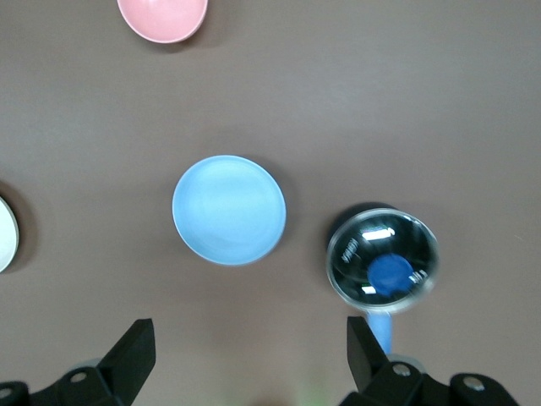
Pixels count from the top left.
(1) What's the depth of the blue plate at (230, 210) in this frame?
Solution: 23.4 inches
(2) How far does the camera sit from the beige plate at (4, 238)?
Solution: 23.9 inches
(3) Please tell me the depth of the point at (442, 309) as seen from the camera.
Solution: 24.0 inches
(4) What's the distance to the point at (527, 198) from the camera position?
Solution: 21.8 inches
(5) Tell me how far into the scene the point at (368, 255) sits, measured from the camera.
Solution: 20.6 inches
(6) Tell me the distance from the viewpoint to the point at (156, 107).
Solution: 22.2 inches
(7) Is the gap between the camera and the point at (366, 80) smaller than 10 inches? Write 1 for yes and 0 for no.
Solution: 0
(8) How far away does the point at (160, 244) sit from the point where this was shot?
Solution: 24.3 inches
